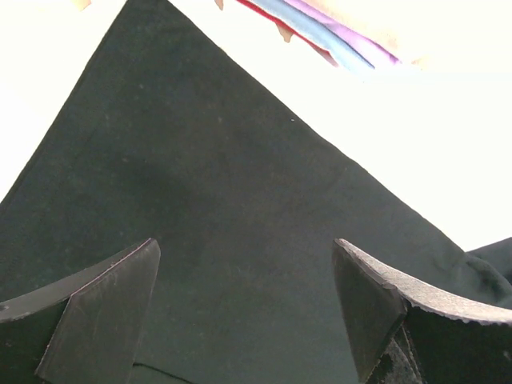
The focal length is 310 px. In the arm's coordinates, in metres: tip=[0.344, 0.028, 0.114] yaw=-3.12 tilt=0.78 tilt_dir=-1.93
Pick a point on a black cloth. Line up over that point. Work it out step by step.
Black cloth: pixel (168, 147)
Spot straight below the gripper: (202, 208)
Error right in the image ≈ -0.024 m
Error up in the image ≈ 0.048 m
Image right, in the arm's axes = (cos(yaw), sin(yaw)) = (cos(-3.12), sin(-3.12)) = (-1.000, -0.022)
Image up, in the arm's axes = (-sin(yaw), cos(yaw)) = (0.022, -1.000)
Move = error right × image right + error up × image up = -0.024 × (-1.000, -0.022) + 0.048 × (0.022, -1.000) = (0.025, -0.047) m
Target = tip + move = (0.344, 0.028) + (0.025, -0.047) = (0.369, -0.019) m
Length of the move = √(0.025² + (-0.047)²) = 0.053 m
Lined up before moving (within 0.02 m)? 0.053 ≥ 0.02, so no
